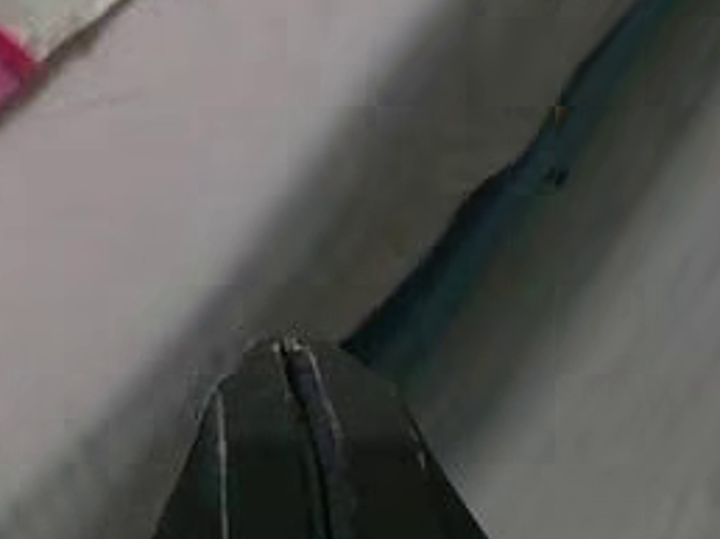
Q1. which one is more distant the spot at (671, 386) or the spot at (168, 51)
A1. spot at (671, 386)

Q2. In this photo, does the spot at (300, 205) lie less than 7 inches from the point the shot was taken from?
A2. No

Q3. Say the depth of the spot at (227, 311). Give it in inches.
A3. 14.9

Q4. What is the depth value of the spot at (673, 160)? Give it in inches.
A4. 34.9

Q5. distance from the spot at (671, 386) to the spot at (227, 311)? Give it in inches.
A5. 20.5

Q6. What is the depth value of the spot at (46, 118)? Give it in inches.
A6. 15.3

